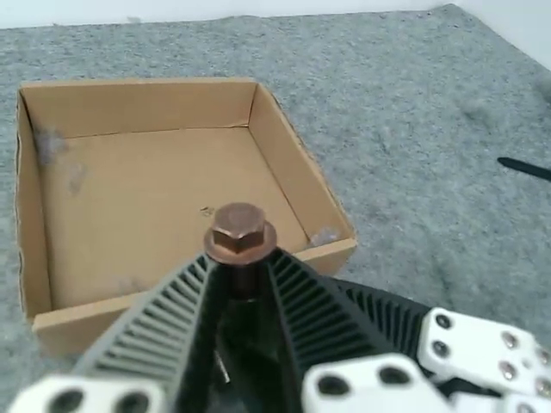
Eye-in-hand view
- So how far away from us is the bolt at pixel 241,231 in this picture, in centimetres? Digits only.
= 10.9
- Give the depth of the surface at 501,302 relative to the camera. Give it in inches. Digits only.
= 9.6
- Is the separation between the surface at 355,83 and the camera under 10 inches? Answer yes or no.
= no
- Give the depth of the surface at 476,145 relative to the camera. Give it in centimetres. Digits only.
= 36.6
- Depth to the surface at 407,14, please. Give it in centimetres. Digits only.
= 56.5
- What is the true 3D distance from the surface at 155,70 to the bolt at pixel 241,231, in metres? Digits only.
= 0.293
